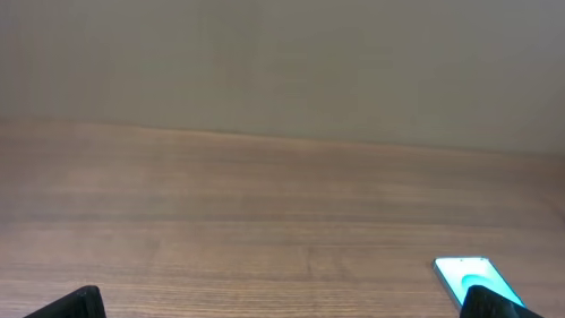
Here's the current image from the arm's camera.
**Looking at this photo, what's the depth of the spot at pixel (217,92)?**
617 millimeters

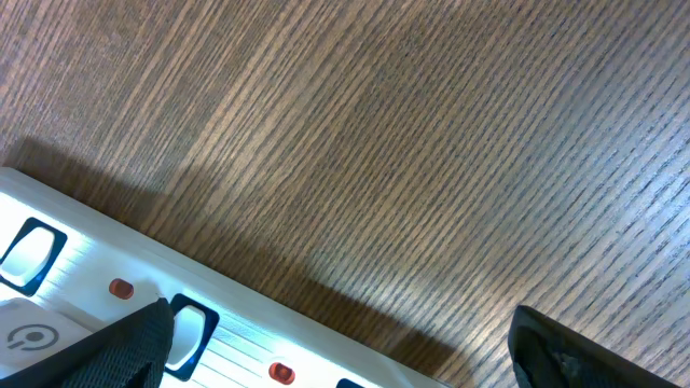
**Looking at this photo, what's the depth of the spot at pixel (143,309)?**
84 millimeters

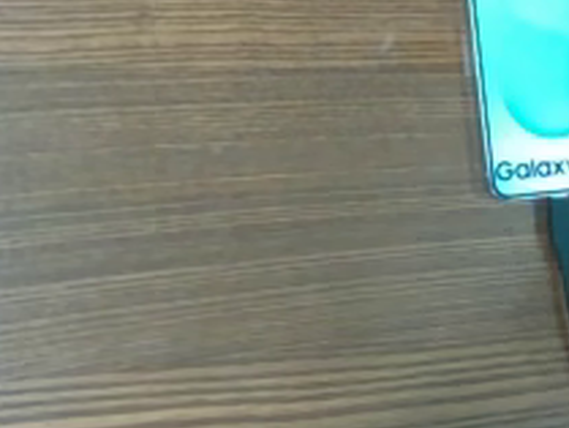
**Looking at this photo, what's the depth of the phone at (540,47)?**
392 millimeters

